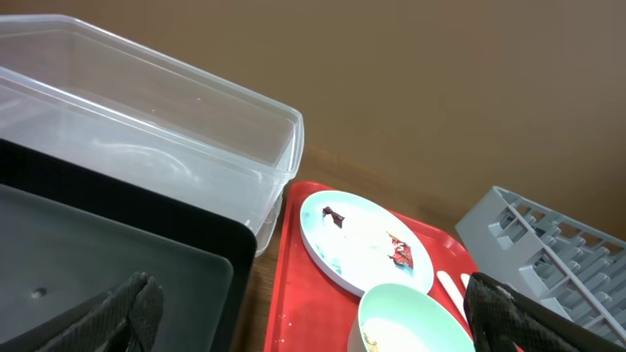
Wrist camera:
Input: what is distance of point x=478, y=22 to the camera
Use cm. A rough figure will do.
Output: Around 52 cm
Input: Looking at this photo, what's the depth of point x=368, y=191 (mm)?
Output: Around 562 mm
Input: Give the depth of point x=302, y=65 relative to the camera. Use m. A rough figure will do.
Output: Around 0.55 m
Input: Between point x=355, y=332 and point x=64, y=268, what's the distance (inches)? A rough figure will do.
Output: Around 9 in
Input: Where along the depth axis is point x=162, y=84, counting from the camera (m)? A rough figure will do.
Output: Around 0.41 m
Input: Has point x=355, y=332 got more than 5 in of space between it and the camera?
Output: Yes
